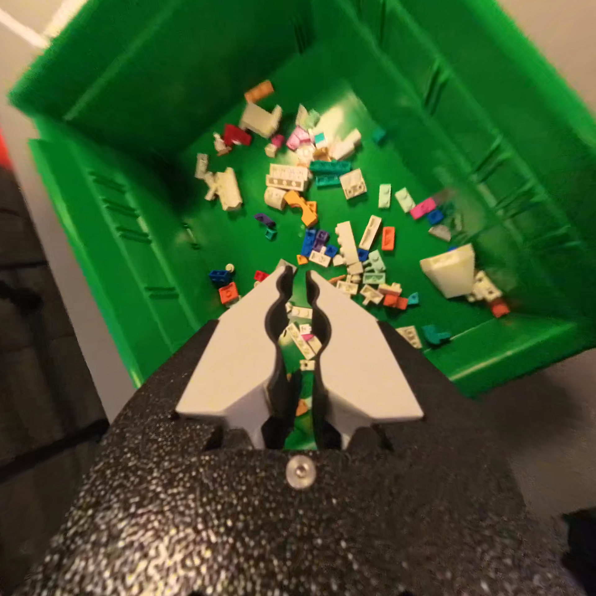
> Which would the camera see as farther away: the surface at (271, 411) or the surface at (485, 281)? Answer in JSON.
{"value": "surface at (485, 281)"}
> How far off is the surface at (2, 400) from whoever took this picture? In centimeters, please. Answer in JSON.
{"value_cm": 147.7}
> If I drew a straight line from the surface at (485, 281) to the surface at (288, 254), how long would it be? In centimeters, please. Answer in JSON.
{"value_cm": 14.4}
> From this vantage point, how far off is the surface at (36, 485)? In centimeters, please. Answer in JSON.
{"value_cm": 140.5}
> What distance separates the surface at (545, 145) from the camera? In centimeters, please. Answer in JSON.
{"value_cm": 9.3}
> Find the distance between the surface at (281, 338) and the camera. In centimeters, please. Answer in JSON.
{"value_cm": 21.4}
> Let me know the depth of the surface at (288, 254). In centimeters, please. Answer in JSON.
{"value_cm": 21.2}
